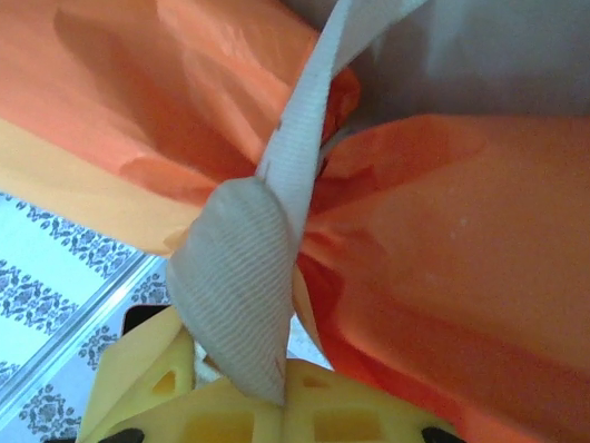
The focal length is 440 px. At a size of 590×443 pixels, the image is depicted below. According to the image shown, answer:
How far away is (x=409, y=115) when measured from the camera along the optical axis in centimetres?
12.4

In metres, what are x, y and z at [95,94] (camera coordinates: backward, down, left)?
(-0.093, -0.028, 0.043)

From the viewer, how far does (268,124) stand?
3.81 inches

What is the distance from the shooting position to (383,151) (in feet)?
0.343

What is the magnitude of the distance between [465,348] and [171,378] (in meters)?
0.063

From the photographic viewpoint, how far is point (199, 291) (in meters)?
0.071

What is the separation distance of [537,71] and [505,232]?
3.4cm

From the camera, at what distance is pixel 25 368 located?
0.753m

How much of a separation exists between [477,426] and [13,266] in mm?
684

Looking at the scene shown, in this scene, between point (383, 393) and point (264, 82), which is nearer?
point (383, 393)

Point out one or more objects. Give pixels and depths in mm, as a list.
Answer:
- crumpled paper (455, 256): 92 mm
- ribbon (244, 278): 71 mm

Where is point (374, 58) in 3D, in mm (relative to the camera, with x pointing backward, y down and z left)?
(-115, -43, -21)

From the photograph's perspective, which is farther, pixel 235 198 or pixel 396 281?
pixel 396 281

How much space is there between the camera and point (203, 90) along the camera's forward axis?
10.0 cm

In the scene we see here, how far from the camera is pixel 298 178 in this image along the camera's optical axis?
0.080 meters

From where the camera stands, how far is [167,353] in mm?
95
